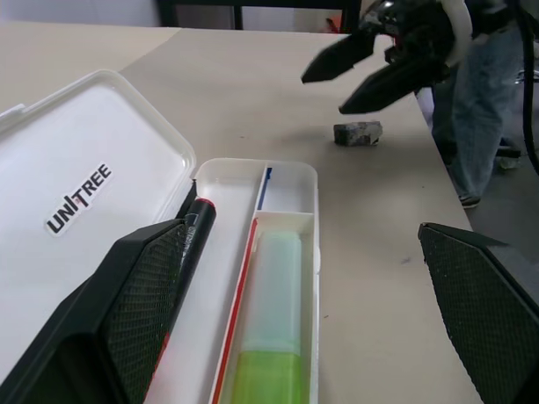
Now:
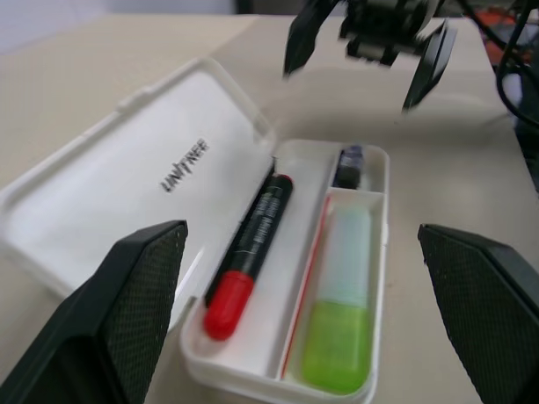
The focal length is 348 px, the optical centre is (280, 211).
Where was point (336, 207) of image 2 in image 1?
[263, 232]
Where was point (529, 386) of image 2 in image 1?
on the gripper
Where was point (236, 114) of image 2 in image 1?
[147, 133]
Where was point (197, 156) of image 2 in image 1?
[96, 185]
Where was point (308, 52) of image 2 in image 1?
moved
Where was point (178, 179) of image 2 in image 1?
[71, 215]
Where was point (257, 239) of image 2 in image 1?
hidden
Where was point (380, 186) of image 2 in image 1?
[309, 206]
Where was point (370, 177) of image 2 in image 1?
[299, 197]
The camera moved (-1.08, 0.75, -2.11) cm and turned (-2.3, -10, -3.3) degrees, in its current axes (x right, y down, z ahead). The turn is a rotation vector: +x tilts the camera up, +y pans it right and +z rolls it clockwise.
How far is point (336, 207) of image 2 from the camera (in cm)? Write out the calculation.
Match in image 1: (263, 232)
Lens distortion: small
With the camera's turn undone = (263, 232) rotated by (2.3, 10, 3.3) degrees = (323, 219)
Shift in x = 323 − 336 = -13 px
Pixels from centre = 323 − 280 = 43 px
Depth = (focal length × move right − pixels from centre × move ahead) ÷ shift = (348 × (-1.08) − 43 × (-2.11)) ÷ (-13) = (-375.84 − (-90.73)) ÷ (-13) = -285.11 ÷ (-13) = 21.9 cm
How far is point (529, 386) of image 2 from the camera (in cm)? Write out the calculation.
Match in image 1: it moves with the camera, so can't triangulate
Depth ≈ 6.0 cm
